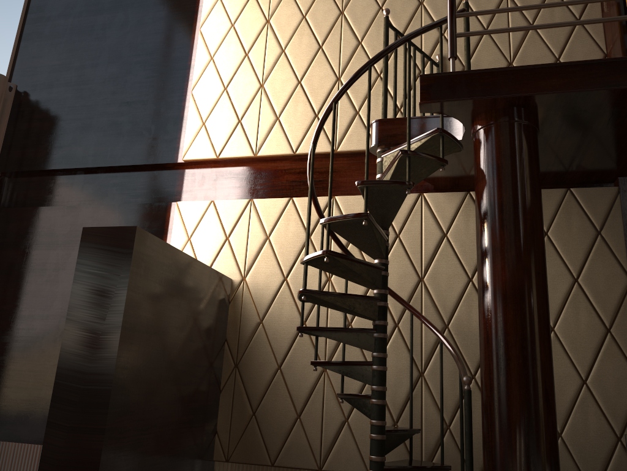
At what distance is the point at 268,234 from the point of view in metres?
3.81

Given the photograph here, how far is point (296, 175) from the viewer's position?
4.00m

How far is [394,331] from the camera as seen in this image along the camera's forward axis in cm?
342

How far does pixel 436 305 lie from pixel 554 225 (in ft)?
2.88

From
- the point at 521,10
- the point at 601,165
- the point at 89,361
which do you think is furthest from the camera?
the point at 601,165

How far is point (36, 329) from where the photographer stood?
13.4ft

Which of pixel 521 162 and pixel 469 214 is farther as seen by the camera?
pixel 469 214

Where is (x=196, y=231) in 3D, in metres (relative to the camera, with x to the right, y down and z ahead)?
(-0.85, -0.03, 3.95)

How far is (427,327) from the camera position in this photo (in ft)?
11.0

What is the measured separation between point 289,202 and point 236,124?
2.62ft

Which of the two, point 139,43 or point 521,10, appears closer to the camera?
point 521,10

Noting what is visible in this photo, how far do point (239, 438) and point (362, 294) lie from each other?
1209 mm

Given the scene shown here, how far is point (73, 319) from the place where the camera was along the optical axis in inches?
102

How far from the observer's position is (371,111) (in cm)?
389

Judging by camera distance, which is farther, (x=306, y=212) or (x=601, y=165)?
(x=306, y=212)

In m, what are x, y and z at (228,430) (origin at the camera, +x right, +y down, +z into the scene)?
(-0.54, 1.25, 3.48)

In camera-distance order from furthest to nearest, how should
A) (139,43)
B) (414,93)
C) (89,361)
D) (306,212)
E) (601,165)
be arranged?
1. (139,43)
2. (306,212)
3. (414,93)
4. (601,165)
5. (89,361)

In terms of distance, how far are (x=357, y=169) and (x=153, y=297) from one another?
178cm

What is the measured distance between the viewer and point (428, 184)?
373 cm

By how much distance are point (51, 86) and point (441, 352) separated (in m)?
3.97

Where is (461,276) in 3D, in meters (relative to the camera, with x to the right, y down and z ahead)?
(0.93, 0.26, 3.40)

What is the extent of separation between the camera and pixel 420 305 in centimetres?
342

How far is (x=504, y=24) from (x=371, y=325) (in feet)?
7.62
